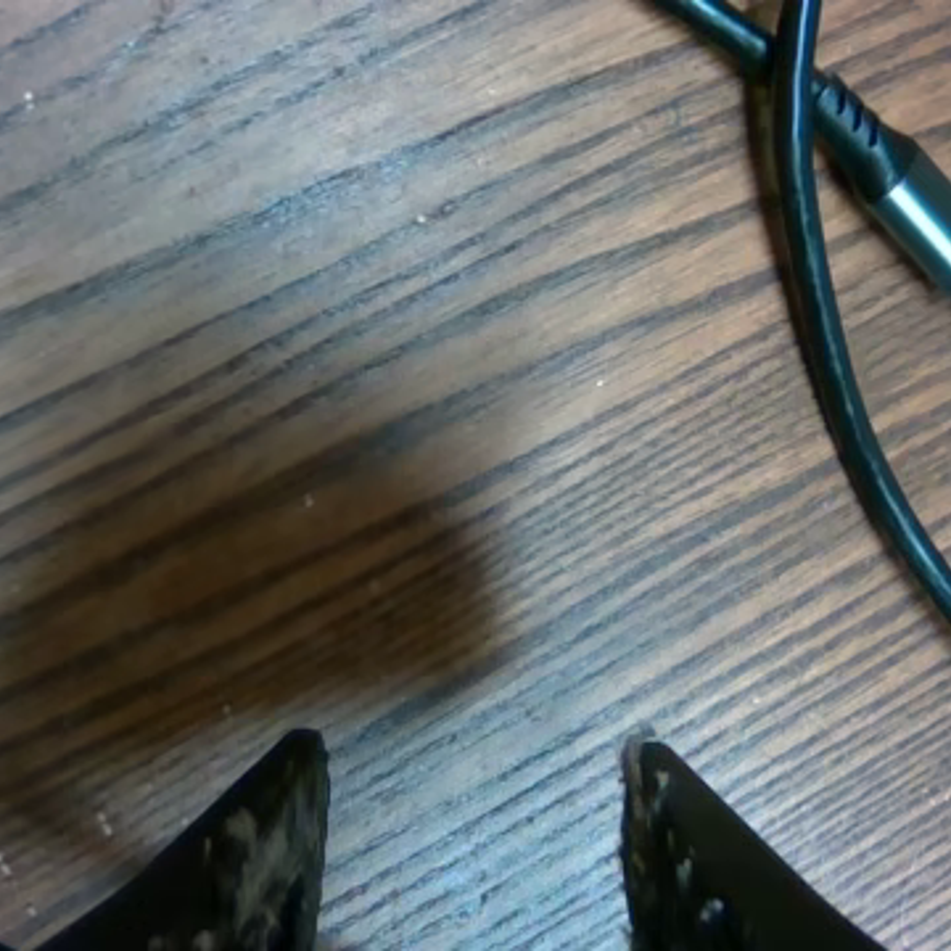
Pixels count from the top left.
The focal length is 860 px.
- left or right from the jaws to the silver-tipped plug at (941, 233): right
- camera-to-silver-tipped plug at (941, 233) distance: 11.5 centimeters
